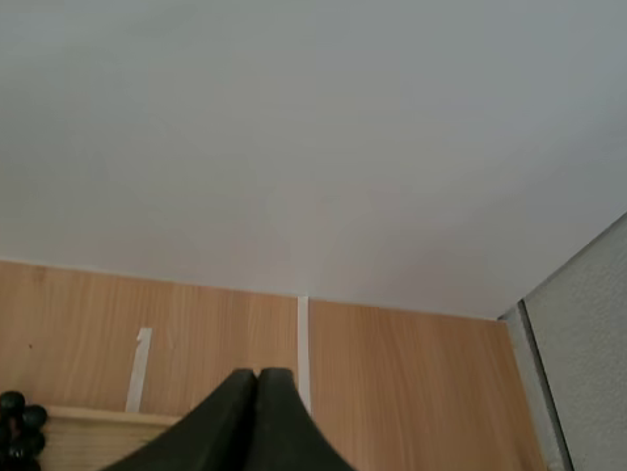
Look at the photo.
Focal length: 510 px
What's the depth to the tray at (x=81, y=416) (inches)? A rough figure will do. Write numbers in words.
Seventeen inches.

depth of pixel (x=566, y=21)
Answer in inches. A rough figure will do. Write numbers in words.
Twelve inches.

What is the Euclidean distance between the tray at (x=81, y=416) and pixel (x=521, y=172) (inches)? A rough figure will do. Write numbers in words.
Seventeen inches.

